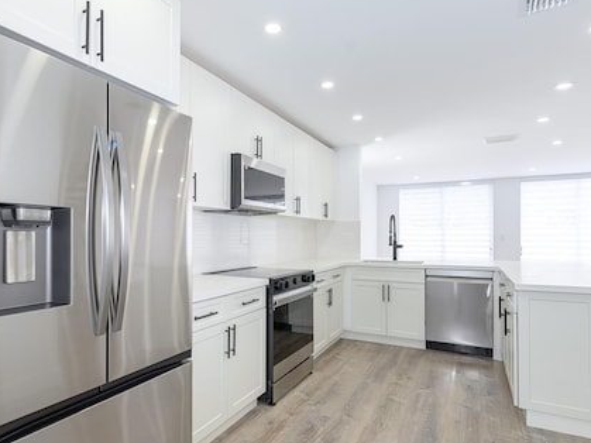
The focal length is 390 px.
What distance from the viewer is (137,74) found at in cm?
163

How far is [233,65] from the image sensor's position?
2.86 metres

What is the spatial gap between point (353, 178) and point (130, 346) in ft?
14.3

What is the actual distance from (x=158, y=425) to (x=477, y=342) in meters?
3.60

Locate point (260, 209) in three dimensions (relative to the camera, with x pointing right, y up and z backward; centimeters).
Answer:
(-31, 10, -321)

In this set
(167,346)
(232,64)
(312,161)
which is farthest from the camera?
(312,161)

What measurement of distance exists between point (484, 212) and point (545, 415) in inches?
261

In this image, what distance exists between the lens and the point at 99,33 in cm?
145

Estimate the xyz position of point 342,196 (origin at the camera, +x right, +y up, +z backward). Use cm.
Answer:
(61, 33, -538)

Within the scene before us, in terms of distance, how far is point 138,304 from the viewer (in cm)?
144

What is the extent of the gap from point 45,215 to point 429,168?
22.9 ft

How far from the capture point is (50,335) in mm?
1119

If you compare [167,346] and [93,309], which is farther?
[167,346]

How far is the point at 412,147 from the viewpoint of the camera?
18.4ft

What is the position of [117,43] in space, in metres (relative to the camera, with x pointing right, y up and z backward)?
(-0.73, 0.72, -1.54)

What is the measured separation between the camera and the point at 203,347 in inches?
82.2

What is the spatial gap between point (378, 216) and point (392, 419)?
23.9 ft

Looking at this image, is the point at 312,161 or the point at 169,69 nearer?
the point at 169,69

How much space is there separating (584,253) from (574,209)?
85cm

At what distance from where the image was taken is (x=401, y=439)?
93.9 inches

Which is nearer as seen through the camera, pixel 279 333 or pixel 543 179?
pixel 279 333

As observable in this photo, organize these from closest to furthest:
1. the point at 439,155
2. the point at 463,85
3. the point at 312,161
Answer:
the point at 463,85 < the point at 312,161 < the point at 439,155

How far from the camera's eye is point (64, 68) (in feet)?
3.91
